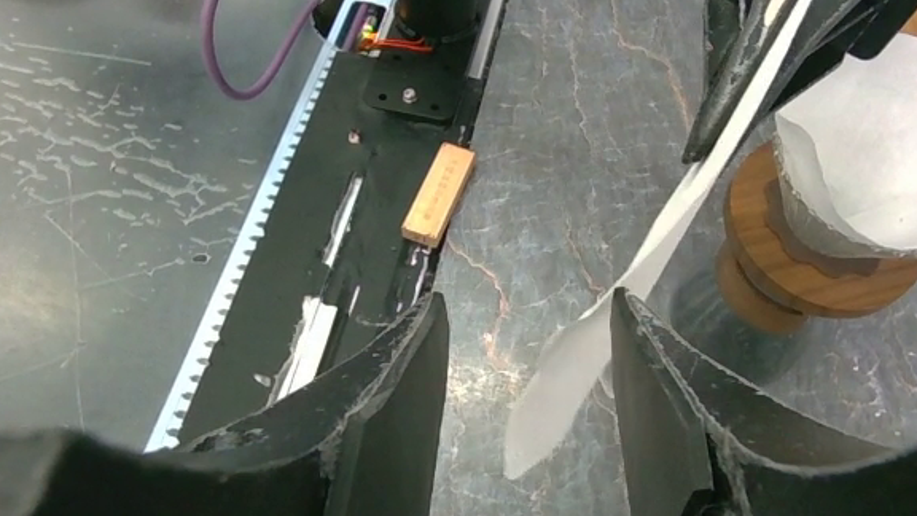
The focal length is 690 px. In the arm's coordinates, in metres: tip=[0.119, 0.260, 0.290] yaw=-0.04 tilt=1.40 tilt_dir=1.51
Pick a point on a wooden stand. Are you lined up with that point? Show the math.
Wooden stand: at (785, 284)
Going straight down, the gripper lands at: (483, 502)
Error right in the picture ~ 0.133 m
Error up in the picture ~ 0.076 m
Picture right, in the arm's axes = (cos(yaw), sin(yaw)) = (cos(-0.04), sin(-0.04)) = (0.999, -0.040)
Picture up, in the arm's axes = (-sin(yaw), cos(yaw)) = (0.040, 0.999)
Move = error right * picture right + error up * picture up = 0.133 * (0.999, -0.040) + 0.076 * (0.040, 0.999) = (0.136, 0.071) m
New position = tip + move = (0.119, 0.260) + (0.136, 0.071) = (0.255, 0.331) m
Distance to move = sqrt(0.136**2 + 0.071**2) = 0.153 m
Lined up (within 0.02 m)? 0.153 >= 0.02, so no
